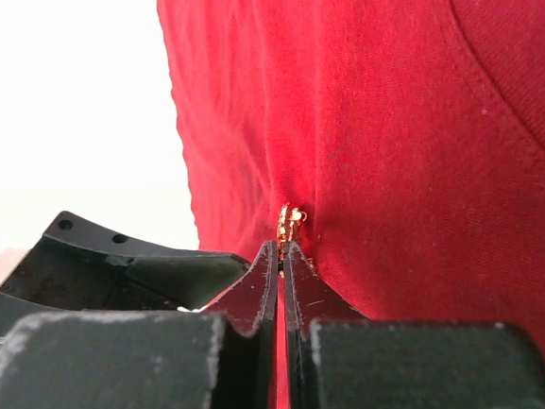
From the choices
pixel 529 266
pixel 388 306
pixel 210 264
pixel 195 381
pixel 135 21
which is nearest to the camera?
pixel 195 381

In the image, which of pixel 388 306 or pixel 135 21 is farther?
pixel 135 21

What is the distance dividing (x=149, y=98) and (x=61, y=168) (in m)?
0.205

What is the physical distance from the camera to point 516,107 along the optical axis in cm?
6.7

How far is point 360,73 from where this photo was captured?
0.377 ft

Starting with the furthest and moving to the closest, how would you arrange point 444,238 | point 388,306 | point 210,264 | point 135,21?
point 135,21, point 210,264, point 388,306, point 444,238

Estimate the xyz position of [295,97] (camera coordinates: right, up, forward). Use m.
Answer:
(0.010, 0.047, 0.164)

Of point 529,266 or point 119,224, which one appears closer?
point 529,266

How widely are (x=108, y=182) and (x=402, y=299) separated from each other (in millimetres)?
698

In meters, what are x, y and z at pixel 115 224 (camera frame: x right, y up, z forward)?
(-0.304, -0.038, 0.724)

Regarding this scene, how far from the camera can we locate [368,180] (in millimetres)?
120

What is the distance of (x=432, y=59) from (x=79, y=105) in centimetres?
72.1

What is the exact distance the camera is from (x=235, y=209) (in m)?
0.313

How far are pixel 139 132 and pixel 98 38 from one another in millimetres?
178

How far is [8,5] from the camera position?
2.039 ft

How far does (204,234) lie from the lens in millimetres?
509

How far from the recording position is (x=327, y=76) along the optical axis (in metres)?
0.132

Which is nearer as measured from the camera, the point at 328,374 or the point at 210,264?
the point at 328,374

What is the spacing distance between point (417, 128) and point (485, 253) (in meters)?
0.035

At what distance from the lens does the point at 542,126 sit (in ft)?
0.207

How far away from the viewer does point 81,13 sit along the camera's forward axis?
0.658 meters

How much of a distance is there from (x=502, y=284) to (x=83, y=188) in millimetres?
739

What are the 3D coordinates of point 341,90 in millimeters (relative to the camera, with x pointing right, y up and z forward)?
(24, 39, 126)
